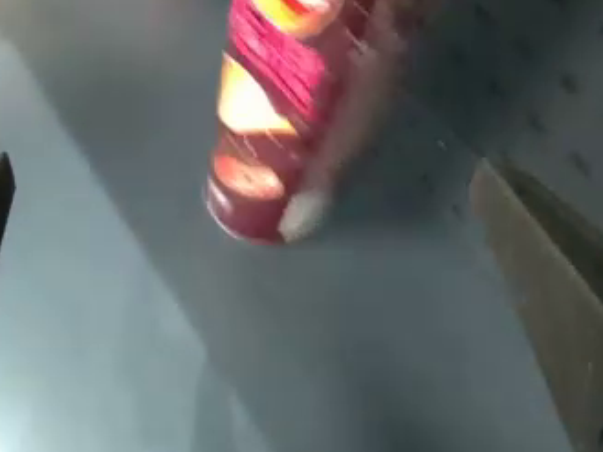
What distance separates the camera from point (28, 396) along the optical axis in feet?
0.850

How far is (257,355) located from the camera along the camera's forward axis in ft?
0.976

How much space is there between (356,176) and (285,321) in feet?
0.351

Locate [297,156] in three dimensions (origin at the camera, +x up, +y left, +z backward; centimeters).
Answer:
(3.0, 0.2, -25.7)

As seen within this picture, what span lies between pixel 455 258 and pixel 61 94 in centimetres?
25.6

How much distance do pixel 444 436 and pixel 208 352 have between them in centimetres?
11.9

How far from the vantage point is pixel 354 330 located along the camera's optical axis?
1.047ft

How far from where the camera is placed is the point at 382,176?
14.77 inches

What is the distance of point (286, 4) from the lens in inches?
7.98

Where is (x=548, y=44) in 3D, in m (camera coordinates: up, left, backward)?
(0.078, -0.104, -0.270)

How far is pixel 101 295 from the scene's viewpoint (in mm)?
292

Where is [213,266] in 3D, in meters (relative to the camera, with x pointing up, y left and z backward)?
(-0.021, 0.047, -0.315)

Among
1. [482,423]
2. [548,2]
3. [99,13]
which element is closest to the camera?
[548,2]

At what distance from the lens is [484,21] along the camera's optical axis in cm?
28.7

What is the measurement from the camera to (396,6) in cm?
19.8

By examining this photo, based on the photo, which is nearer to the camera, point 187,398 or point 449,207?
point 187,398

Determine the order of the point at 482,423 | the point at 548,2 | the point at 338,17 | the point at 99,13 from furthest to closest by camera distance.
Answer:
the point at 99,13
the point at 482,423
the point at 548,2
the point at 338,17

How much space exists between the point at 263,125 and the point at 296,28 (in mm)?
54

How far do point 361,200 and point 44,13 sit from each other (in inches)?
9.91

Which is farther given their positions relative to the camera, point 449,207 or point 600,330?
point 449,207

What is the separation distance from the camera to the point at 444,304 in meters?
0.341

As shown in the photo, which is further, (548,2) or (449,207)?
(449,207)

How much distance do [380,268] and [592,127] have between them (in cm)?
12.4
